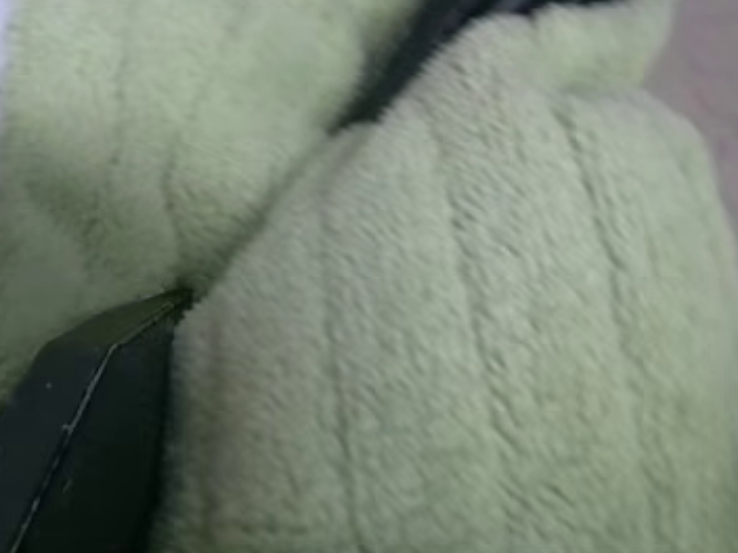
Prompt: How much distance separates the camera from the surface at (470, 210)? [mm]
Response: about 77mm

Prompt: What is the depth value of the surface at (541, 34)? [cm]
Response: about 9.8cm

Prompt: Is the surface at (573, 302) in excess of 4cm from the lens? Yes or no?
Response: yes

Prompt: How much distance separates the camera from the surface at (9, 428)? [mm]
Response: about 65mm

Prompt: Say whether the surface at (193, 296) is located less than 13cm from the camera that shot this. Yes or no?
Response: yes

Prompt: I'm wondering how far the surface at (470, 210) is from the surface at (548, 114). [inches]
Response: about 0.6in

